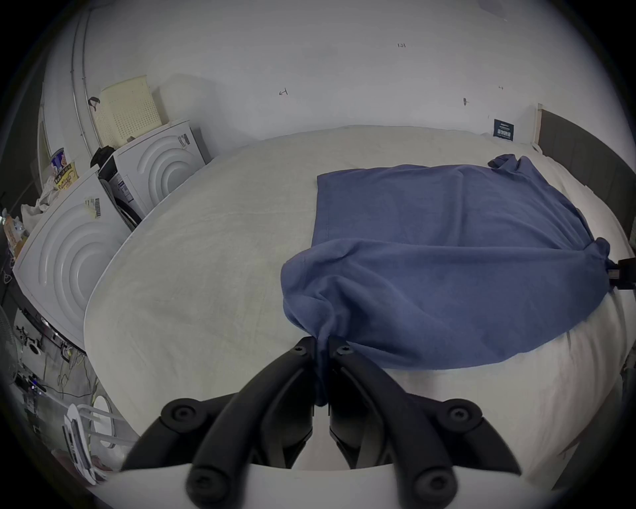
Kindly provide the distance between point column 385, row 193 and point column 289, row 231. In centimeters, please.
15.8 cm.
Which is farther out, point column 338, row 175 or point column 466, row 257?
Point column 338, row 175.
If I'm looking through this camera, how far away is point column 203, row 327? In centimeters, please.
17.6 cm.
